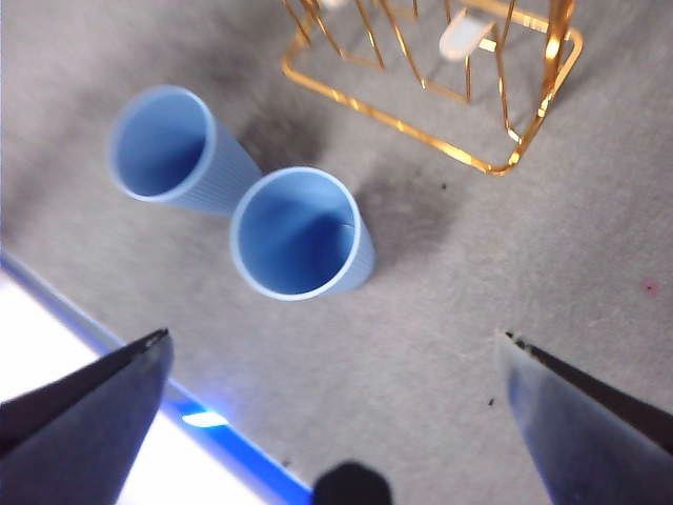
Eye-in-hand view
Quick one, camera's view: which side of the blue edge strip at 277,486 is farther from the gripper, left or right? Answer in JSON.
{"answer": "left"}

In which direction, rightward or leftward from the camera, would a sideways sweep of the cup at 176,157 bring it into contact with the blue edge strip at 277,486? Answer in JSON.
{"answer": "rightward"}

Assuming grippers parked at each side edge of the image and the closer one picks things up, will the left gripper pick up the cup at 176,157? Answer in JSON.
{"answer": "yes"}

Cutting away the image from the top down, is the blue edge strip at 277,486 gone before the cup at 176,157? Answer in JSON.
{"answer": "no"}

